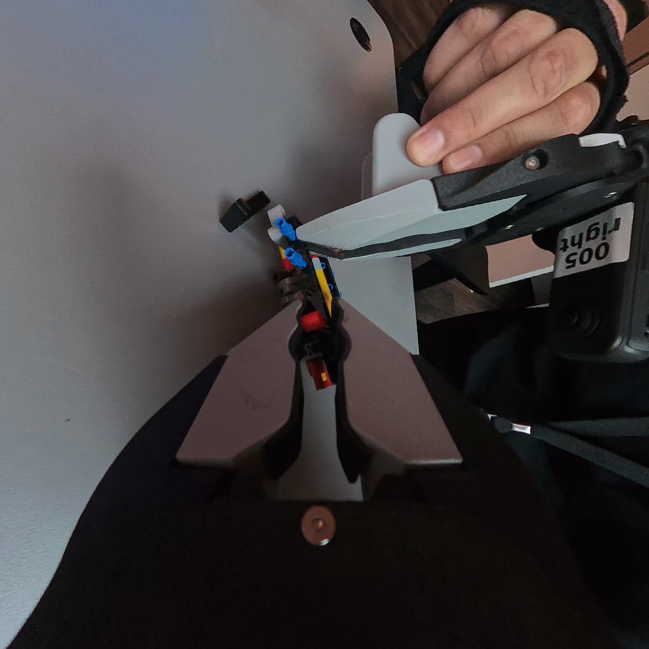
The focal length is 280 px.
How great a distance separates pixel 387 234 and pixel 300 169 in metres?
0.120

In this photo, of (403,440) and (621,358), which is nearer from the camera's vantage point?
(403,440)

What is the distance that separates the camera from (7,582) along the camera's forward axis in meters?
0.087

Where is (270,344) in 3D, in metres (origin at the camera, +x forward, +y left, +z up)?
(0.099, 0.019, -0.007)

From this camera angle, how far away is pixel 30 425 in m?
0.098

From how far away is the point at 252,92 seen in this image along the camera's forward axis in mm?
198

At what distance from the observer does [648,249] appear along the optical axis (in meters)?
0.136

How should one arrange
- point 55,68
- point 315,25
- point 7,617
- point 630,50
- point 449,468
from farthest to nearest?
point 630,50 → point 315,25 → point 55,68 → point 7,617 → point 449,468

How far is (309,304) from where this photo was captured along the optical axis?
0.449 ft

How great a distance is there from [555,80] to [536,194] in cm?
4.1

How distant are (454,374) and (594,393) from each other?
12.2 cm

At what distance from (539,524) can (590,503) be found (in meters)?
0.303

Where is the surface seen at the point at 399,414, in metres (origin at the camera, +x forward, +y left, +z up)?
(0.075, -0.020, -0.024)

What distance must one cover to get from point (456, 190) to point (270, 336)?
0.098 metres

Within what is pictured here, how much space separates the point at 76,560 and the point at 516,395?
35.7 cm

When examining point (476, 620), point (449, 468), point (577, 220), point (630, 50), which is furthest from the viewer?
point (630, 50)

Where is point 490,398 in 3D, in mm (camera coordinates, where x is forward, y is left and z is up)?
(309, -179, -81)

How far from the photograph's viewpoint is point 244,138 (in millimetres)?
186

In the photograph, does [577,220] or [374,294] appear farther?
[374,294]

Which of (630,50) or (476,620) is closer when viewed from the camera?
(476,620)

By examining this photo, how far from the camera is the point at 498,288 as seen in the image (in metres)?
2.626

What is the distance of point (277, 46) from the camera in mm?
226

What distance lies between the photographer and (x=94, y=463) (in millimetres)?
106
